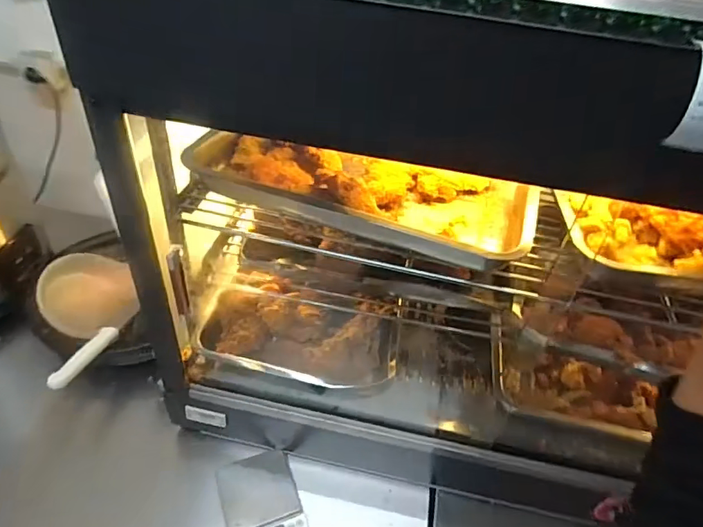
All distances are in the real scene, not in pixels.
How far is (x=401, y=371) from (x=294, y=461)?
215 millimetres

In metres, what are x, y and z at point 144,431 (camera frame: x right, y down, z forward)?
(-0.330, 0.268, 0.776)

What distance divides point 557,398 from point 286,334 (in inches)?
15.46

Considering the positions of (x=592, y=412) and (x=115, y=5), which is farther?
(x=592, y=412)

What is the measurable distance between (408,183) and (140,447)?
581 millimetres

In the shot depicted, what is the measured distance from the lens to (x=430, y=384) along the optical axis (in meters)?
0.711

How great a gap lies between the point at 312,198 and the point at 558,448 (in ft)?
1.509

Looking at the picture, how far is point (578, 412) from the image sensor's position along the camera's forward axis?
651mm

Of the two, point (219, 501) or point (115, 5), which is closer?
point (115, 5)

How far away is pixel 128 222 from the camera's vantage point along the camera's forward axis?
0.497m

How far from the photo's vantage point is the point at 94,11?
38.7 cm

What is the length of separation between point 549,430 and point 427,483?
0.651 ft

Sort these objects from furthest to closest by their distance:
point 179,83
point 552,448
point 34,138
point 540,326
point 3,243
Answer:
1. point 34,138
2. point 3,243
3. point 552,448
4. point 540,326
5. point 179,83

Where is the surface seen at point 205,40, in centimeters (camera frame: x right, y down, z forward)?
(-13.5, -20.6, 45.1)

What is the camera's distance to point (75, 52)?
0.387 metres

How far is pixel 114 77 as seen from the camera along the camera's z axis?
415 millimetres

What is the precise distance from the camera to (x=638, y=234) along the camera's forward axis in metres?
0.569

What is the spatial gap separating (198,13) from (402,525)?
66.4cm

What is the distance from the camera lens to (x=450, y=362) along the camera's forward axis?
0.726 m

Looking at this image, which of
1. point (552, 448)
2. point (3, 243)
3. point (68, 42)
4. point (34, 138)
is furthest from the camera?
point (34, 138)

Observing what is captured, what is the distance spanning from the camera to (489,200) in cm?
60.1

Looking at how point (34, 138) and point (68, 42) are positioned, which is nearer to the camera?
point (68, 42)

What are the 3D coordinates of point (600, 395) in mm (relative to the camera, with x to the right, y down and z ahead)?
(333, 177, 651)
